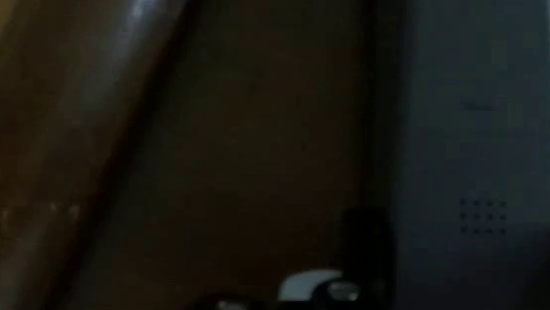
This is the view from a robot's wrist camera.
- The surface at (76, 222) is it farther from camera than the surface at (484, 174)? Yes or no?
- yes
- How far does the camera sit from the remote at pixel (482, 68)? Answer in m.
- approximately 0.164 metres
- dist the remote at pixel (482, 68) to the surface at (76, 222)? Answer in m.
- approximately 0.109 metres
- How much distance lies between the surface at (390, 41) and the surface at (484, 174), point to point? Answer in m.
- approximately 0.040 metres
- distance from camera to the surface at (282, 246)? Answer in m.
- approximately 0.195 metres
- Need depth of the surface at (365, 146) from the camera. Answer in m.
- approximately 0.198 metres
